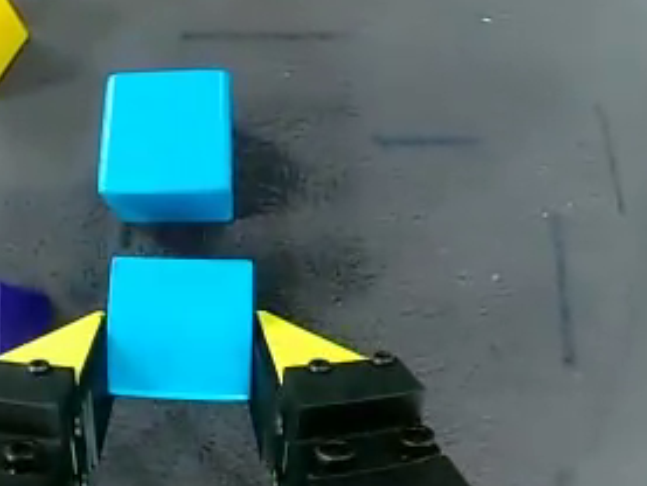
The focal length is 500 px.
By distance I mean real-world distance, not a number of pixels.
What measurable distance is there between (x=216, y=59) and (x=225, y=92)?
4.0 centimetres

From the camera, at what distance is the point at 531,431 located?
13.4 centimetres

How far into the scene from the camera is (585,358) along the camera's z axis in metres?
0.140

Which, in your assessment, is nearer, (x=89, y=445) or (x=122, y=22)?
(x=89, y=445)

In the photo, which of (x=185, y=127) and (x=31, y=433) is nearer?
(x=31, y=433)

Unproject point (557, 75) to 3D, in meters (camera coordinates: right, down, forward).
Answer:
(0.089, -0.054, 0.160)

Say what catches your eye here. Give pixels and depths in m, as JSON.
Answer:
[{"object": "blue cube", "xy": [178, 318], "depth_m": 0.095}]

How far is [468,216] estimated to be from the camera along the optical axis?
14.4cm

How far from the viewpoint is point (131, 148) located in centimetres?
10.3

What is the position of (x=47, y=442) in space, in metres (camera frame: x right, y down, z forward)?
(-0.040, 0.034, 0.065)

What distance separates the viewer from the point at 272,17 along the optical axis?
14.8 cm

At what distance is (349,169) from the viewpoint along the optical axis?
5.55 inches

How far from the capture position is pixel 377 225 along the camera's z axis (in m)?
0.139

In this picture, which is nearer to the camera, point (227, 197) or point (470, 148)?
point (227, 197)

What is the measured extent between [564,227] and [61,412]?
0.146 m

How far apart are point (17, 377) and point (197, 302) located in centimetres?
3.9

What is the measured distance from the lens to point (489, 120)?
0.151 m

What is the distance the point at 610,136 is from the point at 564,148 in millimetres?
26
